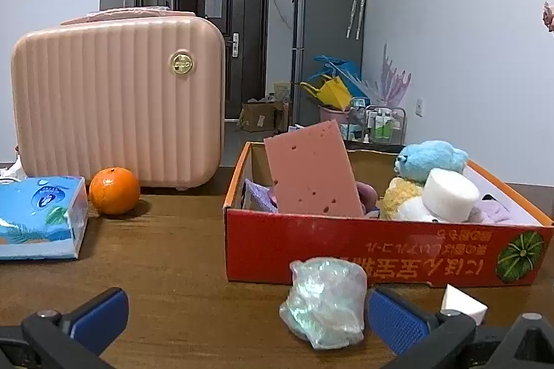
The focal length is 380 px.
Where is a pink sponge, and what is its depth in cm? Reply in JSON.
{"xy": [312, 170], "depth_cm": 32.3}
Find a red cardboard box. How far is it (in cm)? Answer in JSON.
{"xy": [383, 251], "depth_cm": 30.4}
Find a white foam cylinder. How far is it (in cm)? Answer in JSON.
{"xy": [451, 193], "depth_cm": 34.2}
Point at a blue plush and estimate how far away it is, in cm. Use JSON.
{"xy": [431, 158], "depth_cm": 37.9}
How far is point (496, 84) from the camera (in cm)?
110.6
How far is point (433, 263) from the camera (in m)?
0.306
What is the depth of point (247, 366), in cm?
23.9
